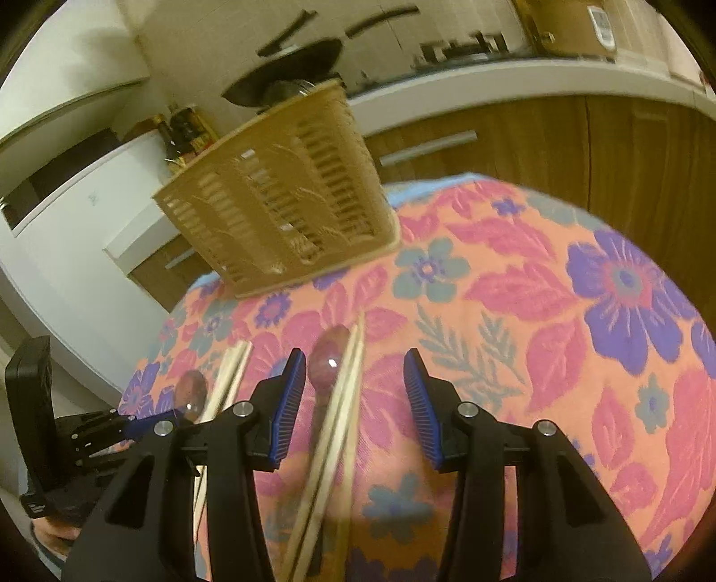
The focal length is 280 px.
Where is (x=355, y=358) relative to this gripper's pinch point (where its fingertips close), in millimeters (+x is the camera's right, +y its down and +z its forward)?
(-2, 5, 39)

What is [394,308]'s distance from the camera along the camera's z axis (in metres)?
0.190

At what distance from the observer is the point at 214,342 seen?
0.814 ft

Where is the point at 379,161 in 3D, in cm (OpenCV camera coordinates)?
(3.2, -18.2, 35.5)

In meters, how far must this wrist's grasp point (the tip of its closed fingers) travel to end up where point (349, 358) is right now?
0.038

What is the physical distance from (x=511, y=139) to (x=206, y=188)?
400 mm

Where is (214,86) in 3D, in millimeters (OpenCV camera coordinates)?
(-500, -722, 667)

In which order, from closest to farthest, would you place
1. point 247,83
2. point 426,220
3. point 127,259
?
point 426,220 → point 247,83 → point 127,259

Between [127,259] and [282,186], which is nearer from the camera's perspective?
[282,186]

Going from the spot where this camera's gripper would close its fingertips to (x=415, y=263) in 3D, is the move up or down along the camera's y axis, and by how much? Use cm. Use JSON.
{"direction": "up", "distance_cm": 5.9}

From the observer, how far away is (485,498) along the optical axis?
1.76 inches

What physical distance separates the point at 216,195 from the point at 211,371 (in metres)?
0.155

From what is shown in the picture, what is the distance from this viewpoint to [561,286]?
0.142 metres

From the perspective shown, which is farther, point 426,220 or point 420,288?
point 426,220

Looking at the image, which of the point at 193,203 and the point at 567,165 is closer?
the point at 193,203

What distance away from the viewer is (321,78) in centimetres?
48.4

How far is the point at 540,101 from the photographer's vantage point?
26.0cm

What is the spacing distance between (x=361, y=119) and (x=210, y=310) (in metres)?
0.302

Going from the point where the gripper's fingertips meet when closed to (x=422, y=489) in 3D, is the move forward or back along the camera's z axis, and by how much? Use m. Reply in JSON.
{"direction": "back", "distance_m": 0.024}

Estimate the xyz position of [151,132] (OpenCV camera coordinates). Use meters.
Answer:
(-0.677, -0.526, 0.601)

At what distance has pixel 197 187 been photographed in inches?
7.10

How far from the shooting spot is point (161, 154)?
2.127ft

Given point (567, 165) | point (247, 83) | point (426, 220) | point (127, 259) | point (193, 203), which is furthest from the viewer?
point (127, 259)

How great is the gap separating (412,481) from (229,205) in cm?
22.4

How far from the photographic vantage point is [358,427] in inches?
5.57

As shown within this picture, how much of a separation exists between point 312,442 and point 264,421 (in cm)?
8.3

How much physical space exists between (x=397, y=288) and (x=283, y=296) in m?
0.111
